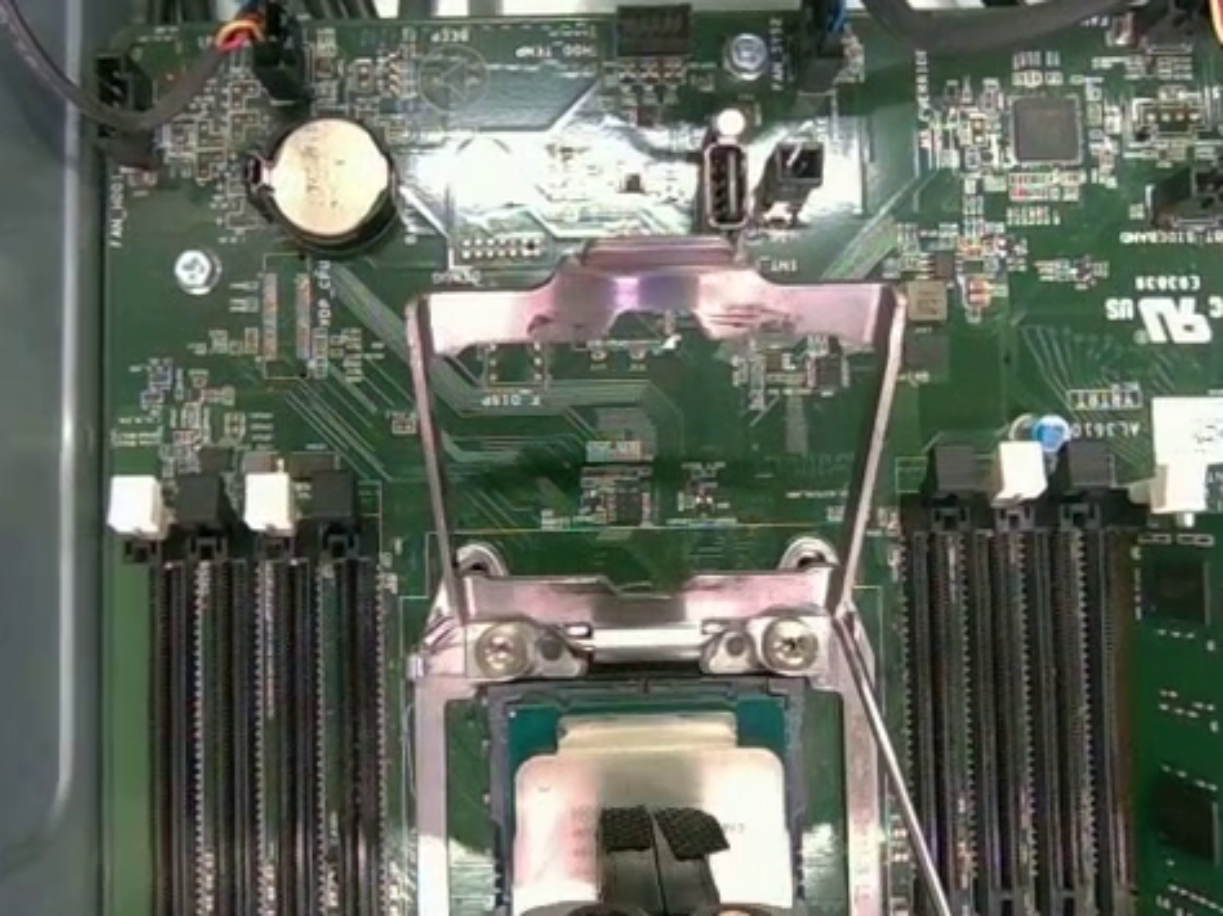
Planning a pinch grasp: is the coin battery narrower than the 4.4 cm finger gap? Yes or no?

yes

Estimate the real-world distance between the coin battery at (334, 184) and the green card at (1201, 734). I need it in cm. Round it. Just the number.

16

